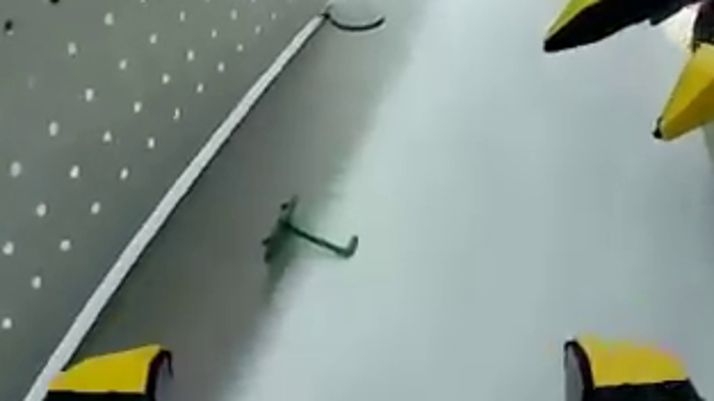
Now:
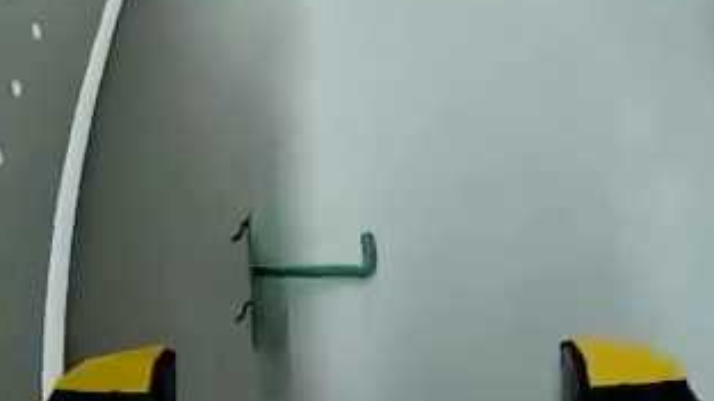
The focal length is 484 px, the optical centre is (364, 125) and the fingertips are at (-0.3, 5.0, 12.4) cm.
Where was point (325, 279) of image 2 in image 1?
[320, 247]
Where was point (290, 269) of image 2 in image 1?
[305, 233]
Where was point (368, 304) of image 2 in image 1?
[341, 271]
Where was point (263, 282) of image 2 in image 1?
[286, 239]
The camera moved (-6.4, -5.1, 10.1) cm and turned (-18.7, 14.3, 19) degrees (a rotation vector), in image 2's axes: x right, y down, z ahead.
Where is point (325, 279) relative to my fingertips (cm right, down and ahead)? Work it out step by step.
Match in image 1: (320, 247)
Lens distortion: small
Corrected for the turn = (320, 247) rotated by (18.7, -14.3, -19) degrees = (215, 119)
Disparity in y = 119 - 279 = -160 px
Pixels from centre = 119 - 125 = -6 px
Depth = (focal length * move down - pixels from centre * move ahead) / disparity = (484 * (-5.1) - (-6) * 10.1) / (-160) = (-2468.4 - (-60.6)) / (-160) = -2407.8 / (-160) = 15.0 cm
Right of the camera ~ -1.3 cm
Down from the camera ~ 5.0 cm
From the fingertips = (right, down, depth) - fingertips = (-1.3, 5.0, 15.0) - (-0.3, 5.0, 12.4) = (-1.0, 0.0, 2.6) cm
Between the fingers? no
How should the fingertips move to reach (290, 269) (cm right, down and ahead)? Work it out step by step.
Match in image 1: (305, 233)
Lens distortion: small
Corrected for the turn = (305, 233) rotated by (18.7, -14.3, -19) degrees = (194, 111)
Disparity in y = 111 - 269 = -158 px
Pixels from centre = 111 - 125 = -14 px
Depth = (focal length * move down - pixels from centre * move ahead) / disparity = (484 * (-5.1) - (-14) * 10.1) / (-158) = (-2468.4 - (-141.4)) / (-158) = -2327 / (-158) = 14.7 cm
Right of the camera ~ -2.3 cm
Down from the camera ~ 4.6 cm
From the fingertips = (right, down, depth) - fingertips = (-2.3, 4.6, 14.7) - (-0.3, 5.0, 12.4) = (-2.0, -0.4, 2.3) cm
Between the fingers? no
